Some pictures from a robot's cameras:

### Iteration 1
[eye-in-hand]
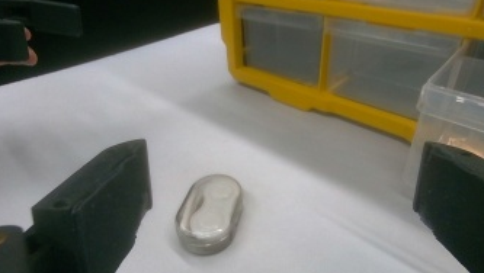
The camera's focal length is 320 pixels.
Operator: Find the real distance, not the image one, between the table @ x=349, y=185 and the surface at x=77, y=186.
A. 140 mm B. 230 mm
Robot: B
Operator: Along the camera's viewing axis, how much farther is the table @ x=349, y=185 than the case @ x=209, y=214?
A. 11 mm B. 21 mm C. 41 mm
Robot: C
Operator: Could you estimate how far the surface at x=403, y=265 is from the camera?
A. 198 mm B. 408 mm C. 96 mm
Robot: A
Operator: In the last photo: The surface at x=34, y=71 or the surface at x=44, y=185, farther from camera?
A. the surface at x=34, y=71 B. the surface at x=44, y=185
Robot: A

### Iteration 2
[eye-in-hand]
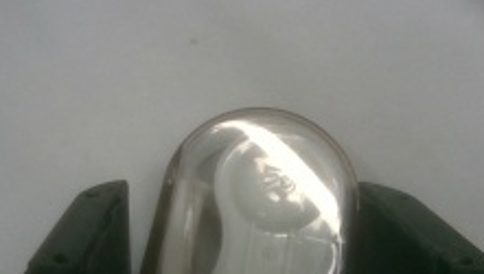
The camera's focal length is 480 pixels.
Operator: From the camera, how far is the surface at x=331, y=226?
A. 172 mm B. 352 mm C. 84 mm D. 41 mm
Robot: C
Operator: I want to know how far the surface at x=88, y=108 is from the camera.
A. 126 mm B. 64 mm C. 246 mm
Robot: A
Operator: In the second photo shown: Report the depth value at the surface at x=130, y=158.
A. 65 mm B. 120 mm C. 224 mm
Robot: B

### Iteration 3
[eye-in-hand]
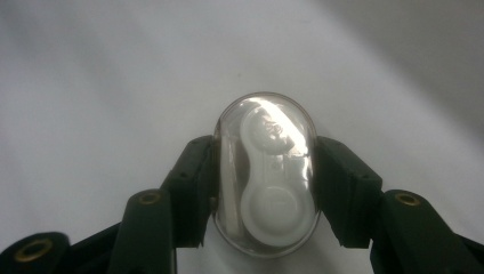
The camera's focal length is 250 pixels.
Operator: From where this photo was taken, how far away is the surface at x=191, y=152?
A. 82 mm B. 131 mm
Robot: A

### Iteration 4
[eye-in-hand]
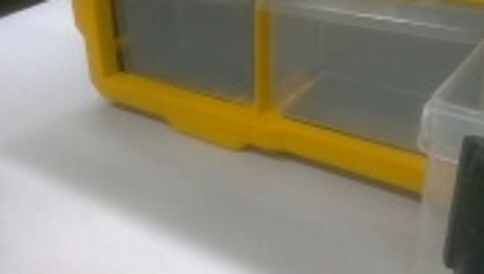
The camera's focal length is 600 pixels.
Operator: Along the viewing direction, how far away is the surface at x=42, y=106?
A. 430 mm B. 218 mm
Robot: A
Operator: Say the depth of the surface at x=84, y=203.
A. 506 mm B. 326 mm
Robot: B
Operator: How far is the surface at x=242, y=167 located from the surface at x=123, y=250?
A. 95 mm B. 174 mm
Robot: A
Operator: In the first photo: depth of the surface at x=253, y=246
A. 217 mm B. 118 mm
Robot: A
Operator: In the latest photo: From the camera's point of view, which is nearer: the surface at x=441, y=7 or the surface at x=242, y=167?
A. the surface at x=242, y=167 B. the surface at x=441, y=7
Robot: B
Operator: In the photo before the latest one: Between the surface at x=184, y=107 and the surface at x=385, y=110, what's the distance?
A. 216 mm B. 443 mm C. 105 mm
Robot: C
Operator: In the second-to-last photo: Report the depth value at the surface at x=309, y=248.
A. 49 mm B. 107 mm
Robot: B
